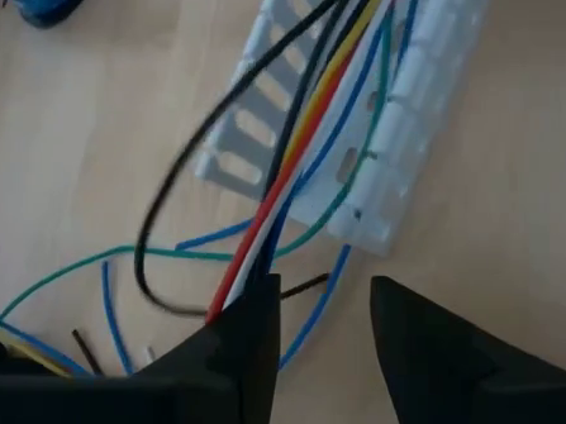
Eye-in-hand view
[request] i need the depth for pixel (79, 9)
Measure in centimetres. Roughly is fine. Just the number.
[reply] 24
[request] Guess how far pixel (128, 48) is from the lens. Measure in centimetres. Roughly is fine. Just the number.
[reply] 21
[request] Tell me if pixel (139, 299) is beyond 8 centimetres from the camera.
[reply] yes
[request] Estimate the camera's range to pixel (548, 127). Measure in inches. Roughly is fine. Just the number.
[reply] 5
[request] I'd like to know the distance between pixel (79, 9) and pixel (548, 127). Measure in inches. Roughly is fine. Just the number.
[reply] 10
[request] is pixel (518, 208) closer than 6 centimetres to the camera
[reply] no
